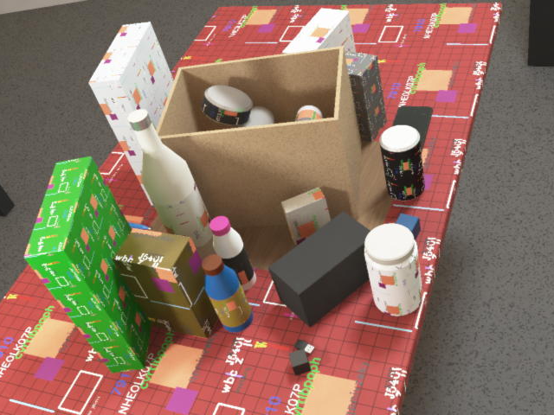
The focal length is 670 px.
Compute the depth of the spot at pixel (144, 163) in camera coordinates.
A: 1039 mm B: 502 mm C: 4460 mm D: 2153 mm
A
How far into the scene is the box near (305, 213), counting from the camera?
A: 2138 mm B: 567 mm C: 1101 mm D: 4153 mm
C
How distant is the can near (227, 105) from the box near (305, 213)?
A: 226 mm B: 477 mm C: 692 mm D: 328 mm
A
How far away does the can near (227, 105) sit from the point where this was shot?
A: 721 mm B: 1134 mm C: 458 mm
B
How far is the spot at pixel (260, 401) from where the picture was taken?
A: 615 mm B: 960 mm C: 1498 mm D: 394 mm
B
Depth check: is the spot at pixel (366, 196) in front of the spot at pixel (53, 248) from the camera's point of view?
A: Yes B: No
B
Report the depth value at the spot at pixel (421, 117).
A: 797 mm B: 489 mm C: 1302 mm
C
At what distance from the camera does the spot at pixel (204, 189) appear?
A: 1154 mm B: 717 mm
A
